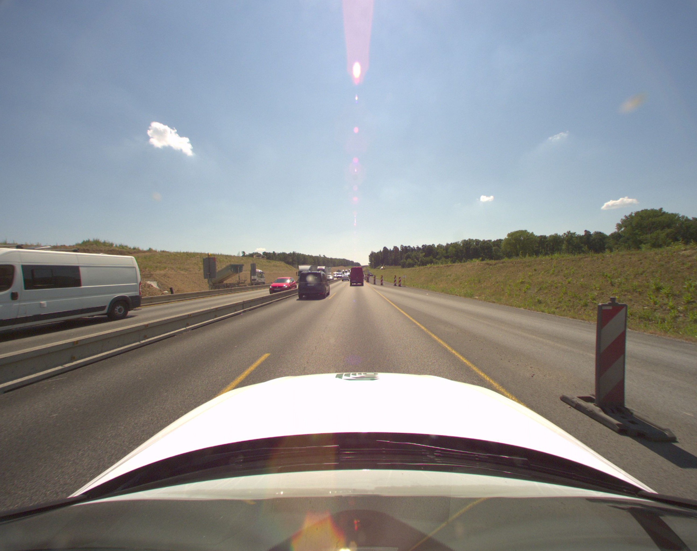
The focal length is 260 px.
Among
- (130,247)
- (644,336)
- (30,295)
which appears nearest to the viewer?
(644,336)

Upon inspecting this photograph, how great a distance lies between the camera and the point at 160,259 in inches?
2657

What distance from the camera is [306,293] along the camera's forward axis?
1600cm

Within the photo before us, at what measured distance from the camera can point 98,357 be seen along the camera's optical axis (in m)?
4.79

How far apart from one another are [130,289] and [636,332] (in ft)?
54.0

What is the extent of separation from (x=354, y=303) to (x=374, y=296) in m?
4.38

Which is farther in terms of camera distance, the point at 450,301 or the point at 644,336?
the point at 450,301

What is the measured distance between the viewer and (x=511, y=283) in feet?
62.0

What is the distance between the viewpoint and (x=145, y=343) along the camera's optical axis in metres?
5.90

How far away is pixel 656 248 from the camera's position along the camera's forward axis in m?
13.4

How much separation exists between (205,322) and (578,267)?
19.2 metres

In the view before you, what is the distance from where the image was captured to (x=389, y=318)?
9.08 metres

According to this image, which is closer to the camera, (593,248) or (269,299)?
(269,299)

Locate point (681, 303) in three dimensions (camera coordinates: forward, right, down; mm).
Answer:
(8773, 11047, 976)

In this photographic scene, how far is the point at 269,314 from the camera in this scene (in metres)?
10.7

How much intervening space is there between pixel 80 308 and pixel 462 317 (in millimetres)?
12632

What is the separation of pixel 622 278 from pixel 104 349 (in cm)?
1802

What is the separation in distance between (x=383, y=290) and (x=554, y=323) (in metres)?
17.6

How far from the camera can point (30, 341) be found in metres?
6.58

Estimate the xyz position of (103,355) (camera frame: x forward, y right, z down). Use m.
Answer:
(4.94, -4.73, 1.53)

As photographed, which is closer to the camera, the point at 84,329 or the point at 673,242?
the point at 84,329

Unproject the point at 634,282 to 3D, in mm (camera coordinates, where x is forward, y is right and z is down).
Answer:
(11053, 11901, 347)

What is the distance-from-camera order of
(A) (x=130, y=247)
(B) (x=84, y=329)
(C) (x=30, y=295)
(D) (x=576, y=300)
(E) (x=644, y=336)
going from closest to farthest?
(E) (x=644, y=336), (C) (x=30, y=295), (B) (x=84, y=329), (D) (x=576, y=300), (A) (x=130, y=247)
